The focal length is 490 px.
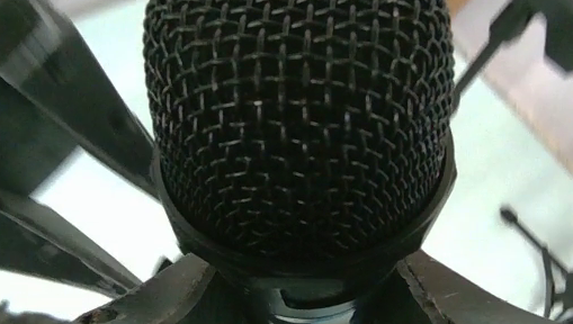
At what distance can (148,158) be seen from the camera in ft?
0.554

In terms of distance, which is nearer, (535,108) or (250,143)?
(250,143)

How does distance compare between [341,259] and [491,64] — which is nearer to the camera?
[341,259]

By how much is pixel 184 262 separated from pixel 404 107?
0.201ft

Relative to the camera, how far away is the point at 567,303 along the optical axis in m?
0.489

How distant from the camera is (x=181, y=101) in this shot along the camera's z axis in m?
0.067

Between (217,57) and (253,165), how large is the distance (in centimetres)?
1.5

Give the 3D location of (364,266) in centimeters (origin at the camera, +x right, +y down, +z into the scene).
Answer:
(1.3, 1.7, 7.7)

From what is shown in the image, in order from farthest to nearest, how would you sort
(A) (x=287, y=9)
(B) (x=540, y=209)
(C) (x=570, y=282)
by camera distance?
(B) (x=540, y=209) > (C) (x=570, y=282) > (A) (x=287, y=9)

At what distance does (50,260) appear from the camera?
0.515ft

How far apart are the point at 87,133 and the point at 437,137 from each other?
0.109m

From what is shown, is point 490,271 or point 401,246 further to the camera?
point 490,271

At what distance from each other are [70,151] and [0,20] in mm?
81

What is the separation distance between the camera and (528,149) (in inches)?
24.64

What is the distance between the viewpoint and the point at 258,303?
0.093 meters

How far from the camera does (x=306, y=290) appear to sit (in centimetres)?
8.0

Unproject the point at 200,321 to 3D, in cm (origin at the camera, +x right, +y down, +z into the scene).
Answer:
(-1.4, 2.6, 7.9)

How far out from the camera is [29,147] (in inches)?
6.68

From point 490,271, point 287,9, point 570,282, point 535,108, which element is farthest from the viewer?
point 535,108

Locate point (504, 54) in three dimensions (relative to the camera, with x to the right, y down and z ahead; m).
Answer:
(0.299, -0.147, 0.649)

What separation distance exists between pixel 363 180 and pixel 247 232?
0.020 metres

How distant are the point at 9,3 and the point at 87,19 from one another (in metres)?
0.549

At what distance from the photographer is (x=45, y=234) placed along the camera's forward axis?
15.4cm
